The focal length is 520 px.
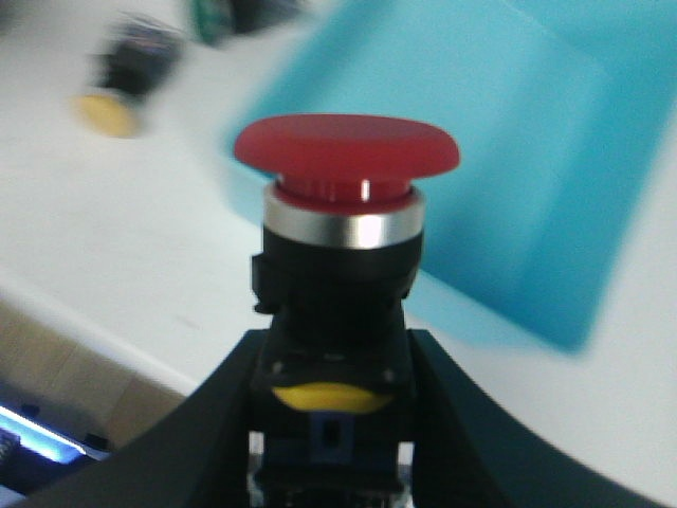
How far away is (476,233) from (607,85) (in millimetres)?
199

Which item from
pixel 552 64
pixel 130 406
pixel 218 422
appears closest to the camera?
pixel 218 422

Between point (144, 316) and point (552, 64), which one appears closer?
point (144, 316)

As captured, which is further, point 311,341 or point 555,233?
point 555,233

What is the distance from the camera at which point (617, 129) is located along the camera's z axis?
409mm

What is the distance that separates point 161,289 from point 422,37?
28.9 cm

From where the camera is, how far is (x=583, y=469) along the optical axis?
0.215ft

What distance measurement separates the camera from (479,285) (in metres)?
0.393

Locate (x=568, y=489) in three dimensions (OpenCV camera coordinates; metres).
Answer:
(0.027, 0.028, 0.060)

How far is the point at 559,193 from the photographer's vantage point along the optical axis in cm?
42.4

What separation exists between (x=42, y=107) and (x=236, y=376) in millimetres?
332

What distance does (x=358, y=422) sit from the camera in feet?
0.289

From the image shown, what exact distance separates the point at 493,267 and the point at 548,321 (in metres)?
0.073

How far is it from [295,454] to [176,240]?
281 millimetres

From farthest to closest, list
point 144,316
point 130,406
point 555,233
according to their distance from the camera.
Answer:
point 130,406, point 555,233, point 144,316

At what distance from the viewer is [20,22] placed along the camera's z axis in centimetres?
35.7

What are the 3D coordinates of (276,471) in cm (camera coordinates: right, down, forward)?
(-1.0, 3.9, 9.0)

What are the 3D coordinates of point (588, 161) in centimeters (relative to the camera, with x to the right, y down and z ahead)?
(20.1, -6.3, 41.6)

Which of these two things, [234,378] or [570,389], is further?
[570,389]

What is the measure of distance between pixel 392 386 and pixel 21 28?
38.9cm

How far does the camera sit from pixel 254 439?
0.085m

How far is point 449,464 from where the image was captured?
0.072 metres

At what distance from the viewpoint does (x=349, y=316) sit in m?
0.091
